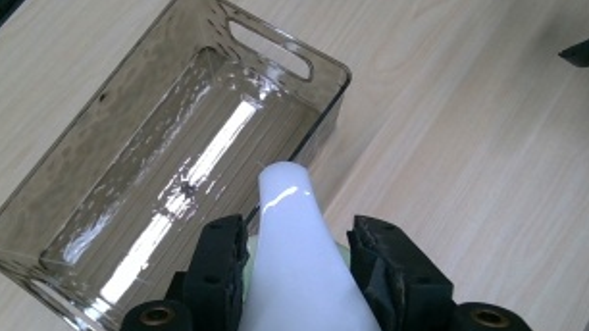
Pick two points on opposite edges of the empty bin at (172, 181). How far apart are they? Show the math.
True size ≈ 25.9 cm
Opposite edges: (52, 310), (282, 31)
Size in the image = √((282 - 52)² + (310 - 31)²) = 362 px
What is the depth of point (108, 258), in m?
0.361
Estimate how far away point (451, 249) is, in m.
0.348
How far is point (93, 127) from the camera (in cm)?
32.7
